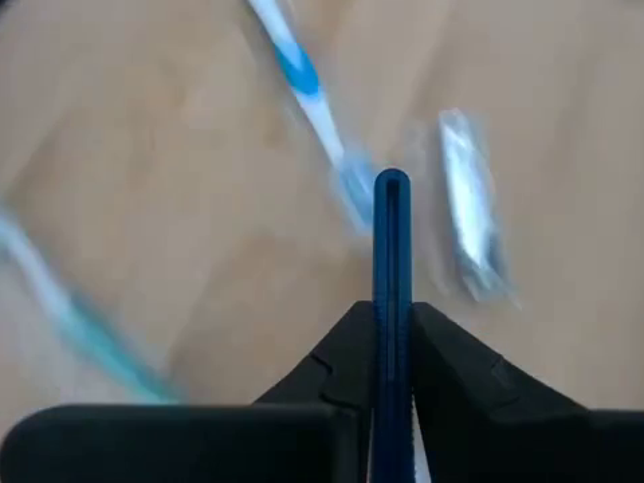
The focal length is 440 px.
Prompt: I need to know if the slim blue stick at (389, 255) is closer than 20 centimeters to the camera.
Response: Yes.

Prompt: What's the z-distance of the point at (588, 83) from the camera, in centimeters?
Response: 19.1 centimeters.

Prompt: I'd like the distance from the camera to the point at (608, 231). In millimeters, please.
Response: 170 millimeters.

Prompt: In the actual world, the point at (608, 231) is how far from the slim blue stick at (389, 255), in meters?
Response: 0.117 meters.

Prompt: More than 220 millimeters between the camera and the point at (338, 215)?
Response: No.

